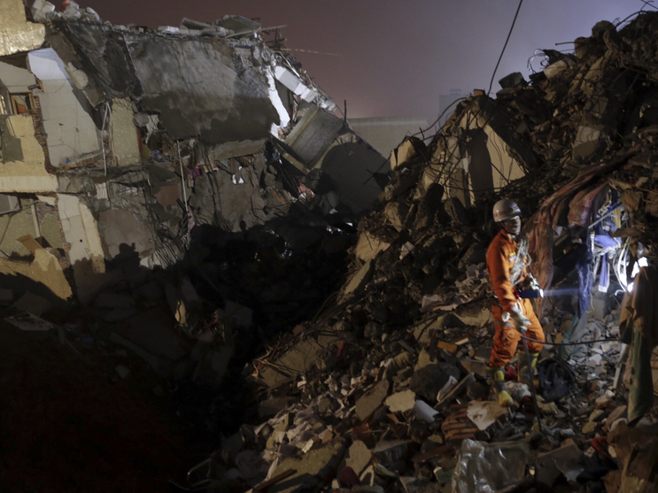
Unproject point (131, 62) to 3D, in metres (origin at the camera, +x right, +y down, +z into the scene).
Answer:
(-4.42, -4.13, 10.05)

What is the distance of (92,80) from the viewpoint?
364 inches

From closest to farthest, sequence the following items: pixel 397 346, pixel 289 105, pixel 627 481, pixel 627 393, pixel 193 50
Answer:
pixel 627 481 → pixel 627 393 → pixel 397 346 → pixel 193 50 → pixel 289 105

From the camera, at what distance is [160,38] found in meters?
10.6

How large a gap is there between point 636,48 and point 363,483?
6162mm

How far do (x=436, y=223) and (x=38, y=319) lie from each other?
7.24m

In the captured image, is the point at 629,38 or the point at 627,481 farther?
the point at 629,38

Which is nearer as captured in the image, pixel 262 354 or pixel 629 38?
pixel 629 38

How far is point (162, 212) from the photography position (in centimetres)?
1031

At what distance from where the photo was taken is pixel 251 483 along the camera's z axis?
5.15 meters

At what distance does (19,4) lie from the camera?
8.47 m

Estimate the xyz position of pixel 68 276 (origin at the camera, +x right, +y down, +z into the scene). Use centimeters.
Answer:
(-535, 61, 942)

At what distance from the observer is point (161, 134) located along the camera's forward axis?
1040 centimetres

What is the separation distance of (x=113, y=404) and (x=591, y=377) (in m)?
6.12

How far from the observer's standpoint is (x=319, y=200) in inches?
491

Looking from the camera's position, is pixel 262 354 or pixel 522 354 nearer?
pixel 522 354

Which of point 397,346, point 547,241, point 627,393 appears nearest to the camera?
point 627,393

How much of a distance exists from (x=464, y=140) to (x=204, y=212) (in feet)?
21.3

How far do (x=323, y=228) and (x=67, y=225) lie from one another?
18.5 ft

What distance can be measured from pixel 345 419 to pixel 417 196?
12.9 feet

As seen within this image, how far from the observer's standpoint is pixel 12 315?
332 inches

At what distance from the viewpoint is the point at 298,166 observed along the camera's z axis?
1240cm

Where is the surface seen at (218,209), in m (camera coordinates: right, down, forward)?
(-2.71, -0.92, 11.15)
